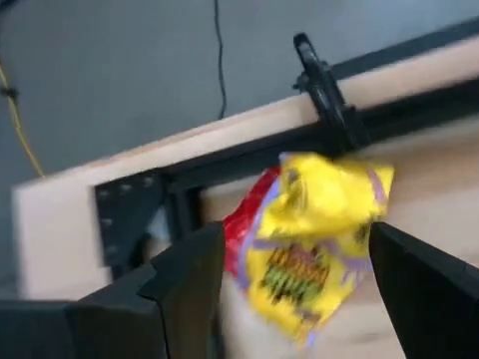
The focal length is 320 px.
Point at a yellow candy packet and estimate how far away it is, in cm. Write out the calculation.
Location: (305, 263)
Opposite edges: (275, 322), (350, 161)
Size in pixels = √((350 − 275)² + (322 − 161)²) = 178 px
Physical size ≈ 10.6 cm
Depth = focal length × physical size ÷ size in pixels = 320 × 10.6 ÷ 178 = 19.1 cm
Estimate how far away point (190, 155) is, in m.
0.224
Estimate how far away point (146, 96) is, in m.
1.202
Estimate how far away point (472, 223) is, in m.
0.179
